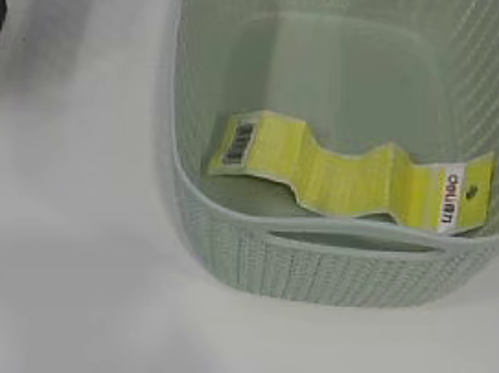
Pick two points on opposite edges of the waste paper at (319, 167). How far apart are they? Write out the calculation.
Actual size ~ 13.4 cm
Opposite edges: (216, 148), (491, 200)
Apparent size = sqrt((491 - 216)**2 + (200 - 148)**2) = 280 px
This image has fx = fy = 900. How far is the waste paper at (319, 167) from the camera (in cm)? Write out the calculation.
Distance from the camera = focal length * actual size / apparent size = 900 * 13.4 / 280 = 43.1 cm
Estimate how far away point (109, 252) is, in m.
0.42
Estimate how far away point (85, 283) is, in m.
0.42
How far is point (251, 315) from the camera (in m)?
0.41
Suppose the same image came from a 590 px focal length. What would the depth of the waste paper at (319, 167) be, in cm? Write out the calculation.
Distance from the camera = focal length * actual size / apparent size = 590 * 13.4 / 280 = 28.2 cm
